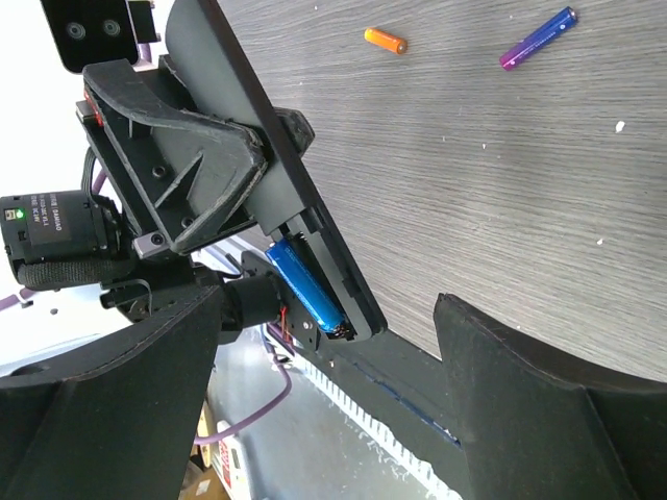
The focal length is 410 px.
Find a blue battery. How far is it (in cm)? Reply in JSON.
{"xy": [281, 254], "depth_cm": 16.4}
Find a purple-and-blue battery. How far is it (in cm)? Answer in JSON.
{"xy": [564, 20], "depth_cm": 21.6}
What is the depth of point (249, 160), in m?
0.143
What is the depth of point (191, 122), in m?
0.161
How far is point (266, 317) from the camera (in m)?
0.501
